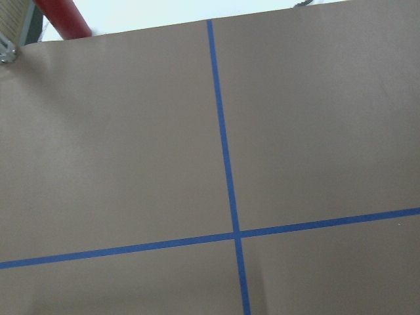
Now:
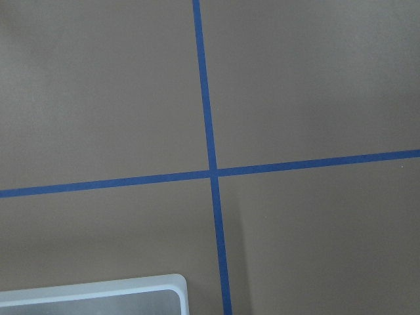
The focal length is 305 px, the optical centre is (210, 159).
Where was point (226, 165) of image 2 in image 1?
[248, 227]
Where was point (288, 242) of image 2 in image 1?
[305, 296]
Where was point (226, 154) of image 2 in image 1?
[247, 218]
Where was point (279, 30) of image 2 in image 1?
[287, 110]
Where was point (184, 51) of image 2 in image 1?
[208, 131]
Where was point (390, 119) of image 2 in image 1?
[387, 183]
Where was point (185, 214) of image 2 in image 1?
[214, 272]
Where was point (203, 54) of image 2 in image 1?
[223, 133]
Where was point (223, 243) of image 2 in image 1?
[248, 298]
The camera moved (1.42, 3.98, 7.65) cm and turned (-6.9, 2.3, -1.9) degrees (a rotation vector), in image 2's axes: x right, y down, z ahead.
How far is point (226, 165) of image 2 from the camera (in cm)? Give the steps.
Match in image 1: (248, 227)
Lens distortion: small
With the camera's turn undone = (248, 227) rotated by (6.9, -2.3, 1.9) degrees = (233, 190)
Disparity in y = 190 − 165 = 25 px
Pixels from centre = 190 − 159 = 31 px
Depth = (focal length × move down − pixels from centre × move ahead) / disparity = (305 × 3.98 − 31 × 7.65) / 25 = (1213.9 − 237.15) / 25 = 976.75 / 25 = 39.1 cm
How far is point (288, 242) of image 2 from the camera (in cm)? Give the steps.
Match in image 1: (305, 296)
Lens distortion: small
With the camera's turn undone = (305, 296) rotated by (6.9, -2.3, 1.9) degrees = (284, 255)
Disparity in y = 255 − 242 = 13 px
Pixels from centre = 255 − 159 = 96 px
Depth = (focal length × move down − pixels from centre × move ahead) / disparity = (305 × 3.98 − 96 × 7.65) / 13 = (1213.9 − 734.4) / 13 = 479.5 / 13 = 36.9 cm
